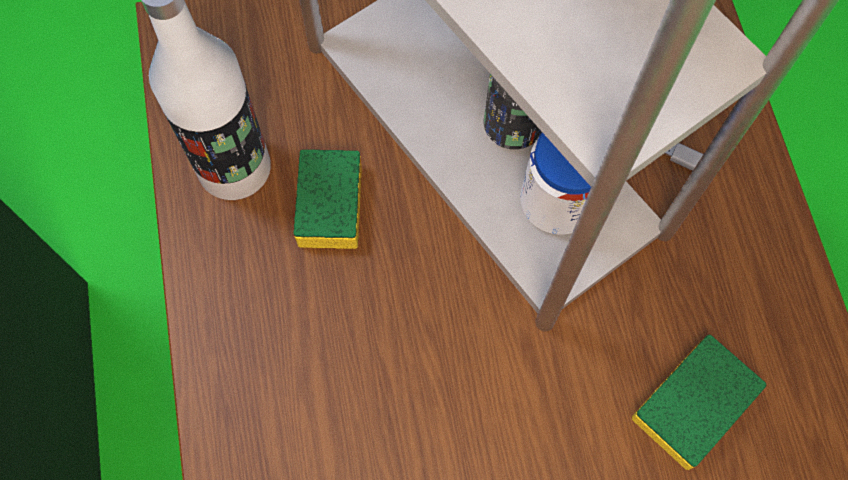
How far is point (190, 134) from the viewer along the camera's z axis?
82.2 centimetres

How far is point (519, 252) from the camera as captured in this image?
920 mm

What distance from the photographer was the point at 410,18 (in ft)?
3.335

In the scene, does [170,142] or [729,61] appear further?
[170,142]

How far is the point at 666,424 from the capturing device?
0.848 metres

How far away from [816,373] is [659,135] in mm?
395

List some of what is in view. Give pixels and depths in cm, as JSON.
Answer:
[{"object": "plug", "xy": [684, 156], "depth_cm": 96.4}]

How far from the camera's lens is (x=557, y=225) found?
90.0cm

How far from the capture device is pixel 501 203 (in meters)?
0.939

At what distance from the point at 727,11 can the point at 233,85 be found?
572mm

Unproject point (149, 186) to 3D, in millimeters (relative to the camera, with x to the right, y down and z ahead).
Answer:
(-550, -107, 1873)

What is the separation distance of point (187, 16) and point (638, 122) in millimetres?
377

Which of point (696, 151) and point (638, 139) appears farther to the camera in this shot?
point (696, 151)

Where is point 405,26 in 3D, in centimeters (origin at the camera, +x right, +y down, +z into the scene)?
(-2.0, -23.1, 101.3)

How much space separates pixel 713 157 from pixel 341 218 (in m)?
0.351

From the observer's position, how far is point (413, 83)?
98.7 centimetres

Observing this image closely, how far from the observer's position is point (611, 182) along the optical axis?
58.3 cm

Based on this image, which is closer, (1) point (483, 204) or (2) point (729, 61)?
(2) point (729, 61)
